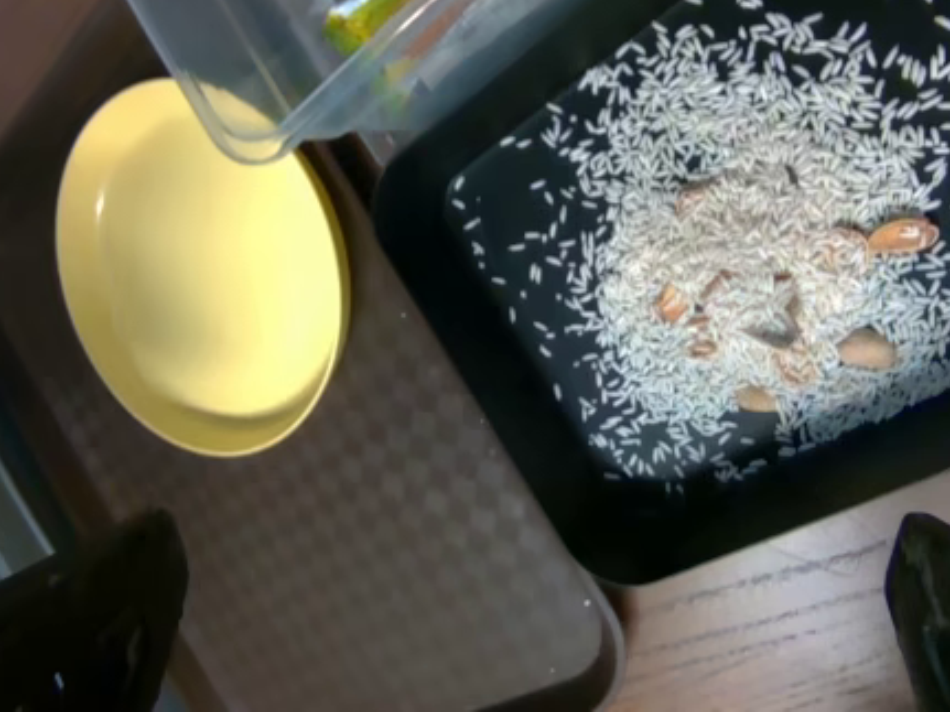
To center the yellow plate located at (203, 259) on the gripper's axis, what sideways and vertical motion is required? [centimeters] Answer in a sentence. To center the yellow plate located at (203, 259) on the tool axis, the gripper moves 16.7 cm to the left and 5.6 cm down.
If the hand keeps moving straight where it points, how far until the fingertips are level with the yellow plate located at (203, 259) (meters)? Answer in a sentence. Projected onto the approach axis, the distance from the fingertips to the yellow plate located at (203, 259) comes to 0.270 m.
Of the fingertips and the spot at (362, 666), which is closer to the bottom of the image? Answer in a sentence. The spot at (362, 666) is closer to the bottom edge than the fingertips.
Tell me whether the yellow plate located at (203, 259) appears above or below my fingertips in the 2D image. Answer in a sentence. The yellow plate located at (203, 259) appears above the fingertips in the 2D image.
